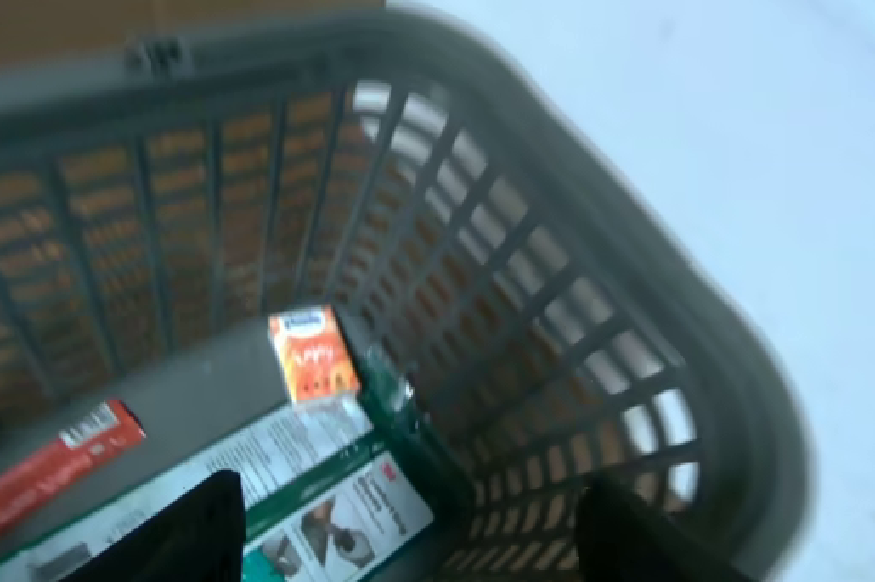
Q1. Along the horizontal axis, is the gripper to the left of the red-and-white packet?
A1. No

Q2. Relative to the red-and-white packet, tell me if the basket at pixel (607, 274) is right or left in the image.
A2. right

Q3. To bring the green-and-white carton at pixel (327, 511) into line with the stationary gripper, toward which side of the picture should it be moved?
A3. right

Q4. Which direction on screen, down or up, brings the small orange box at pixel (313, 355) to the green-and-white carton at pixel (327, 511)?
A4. down

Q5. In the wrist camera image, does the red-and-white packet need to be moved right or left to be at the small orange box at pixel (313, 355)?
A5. right

